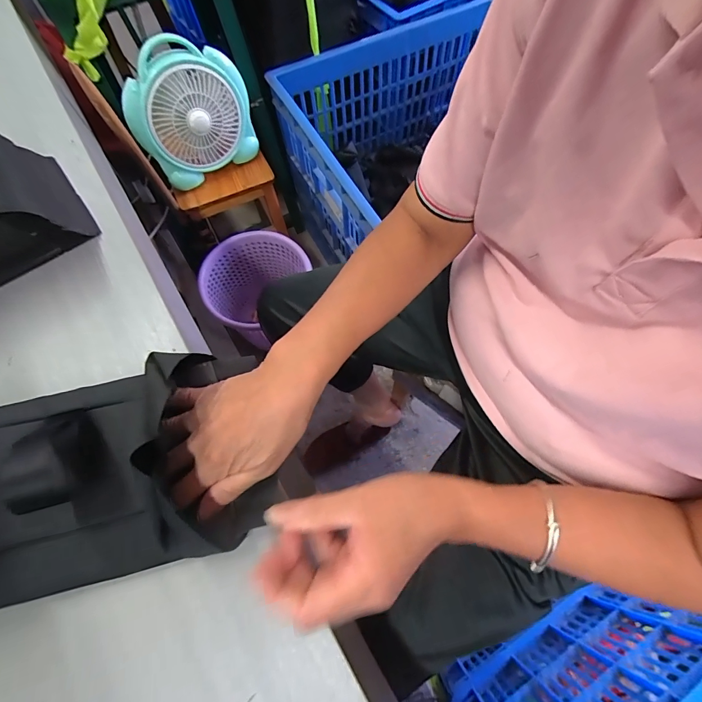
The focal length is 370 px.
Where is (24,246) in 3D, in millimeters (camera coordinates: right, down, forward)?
(-322, -103, 369)

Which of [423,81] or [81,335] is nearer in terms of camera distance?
[81,335]

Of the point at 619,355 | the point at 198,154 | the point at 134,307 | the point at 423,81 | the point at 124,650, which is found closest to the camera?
the point at 619,355

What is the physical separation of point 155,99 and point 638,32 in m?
0.782

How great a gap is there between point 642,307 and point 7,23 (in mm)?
1124

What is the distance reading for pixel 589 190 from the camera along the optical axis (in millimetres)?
215

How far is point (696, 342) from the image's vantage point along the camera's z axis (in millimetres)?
204

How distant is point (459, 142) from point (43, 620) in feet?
1.483

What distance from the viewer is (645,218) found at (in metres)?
0.191

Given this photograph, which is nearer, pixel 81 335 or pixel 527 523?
pixel 527 523

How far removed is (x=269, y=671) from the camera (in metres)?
0.257

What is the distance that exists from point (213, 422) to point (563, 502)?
27.6 cm

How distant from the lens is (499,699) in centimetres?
54.6

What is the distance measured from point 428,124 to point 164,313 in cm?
121.0

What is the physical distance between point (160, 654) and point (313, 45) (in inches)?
52.87

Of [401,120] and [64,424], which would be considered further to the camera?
[401,120]

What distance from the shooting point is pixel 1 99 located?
33.15 inches

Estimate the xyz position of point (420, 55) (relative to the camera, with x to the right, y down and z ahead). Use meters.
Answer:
(0.194, -0.826, 1.046)

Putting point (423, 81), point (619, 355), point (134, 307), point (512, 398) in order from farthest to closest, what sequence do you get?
point (423, 81) → point (134, 307) → point (512, 398) → point (619, 355)

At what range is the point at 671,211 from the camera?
179 millimetres

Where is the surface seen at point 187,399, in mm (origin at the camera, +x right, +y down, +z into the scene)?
(-136, 40, 312)

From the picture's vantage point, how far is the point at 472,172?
278mm

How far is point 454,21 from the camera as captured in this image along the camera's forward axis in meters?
1.025
